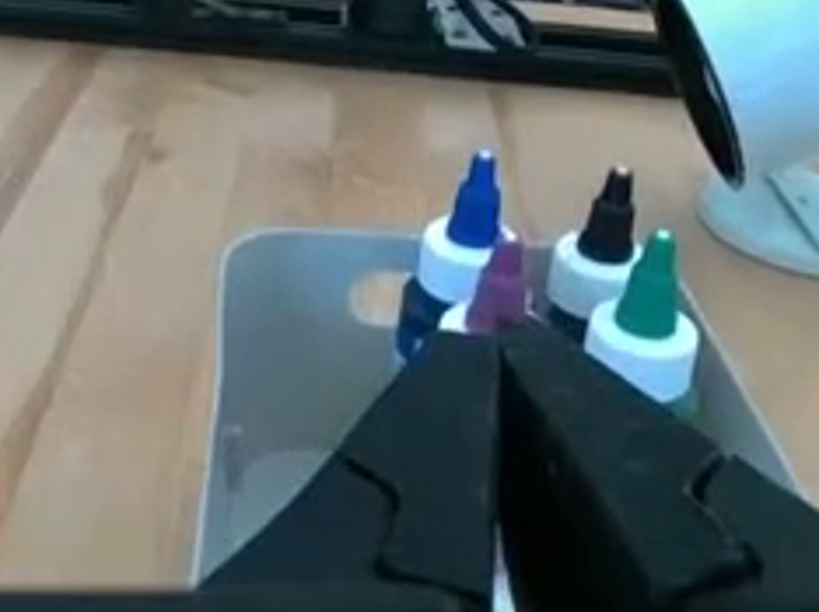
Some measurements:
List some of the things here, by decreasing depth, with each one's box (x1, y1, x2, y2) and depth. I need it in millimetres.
1. gray plastic bin: [192, 231, 794, 581]; 357 mm
2. bottle with black cap: [546, 168, 640, 343]; 307 mm
3. bottle with blue cap: [396, 150, 500, 367]; 307 mm
4. bottle with green cap: [584, 231, 700, 416]; 276 mm

